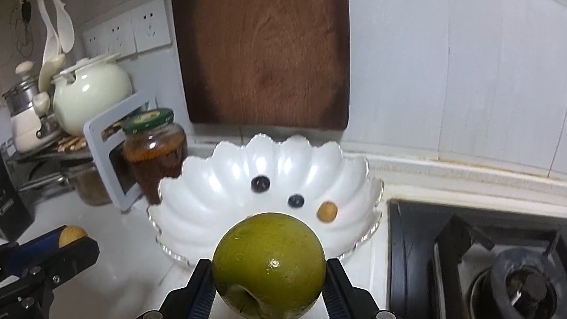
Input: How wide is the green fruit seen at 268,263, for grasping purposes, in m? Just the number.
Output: 0.045
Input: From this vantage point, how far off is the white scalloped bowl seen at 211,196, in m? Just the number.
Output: 0.409
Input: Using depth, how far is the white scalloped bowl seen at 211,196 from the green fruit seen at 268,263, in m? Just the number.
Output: 0.323
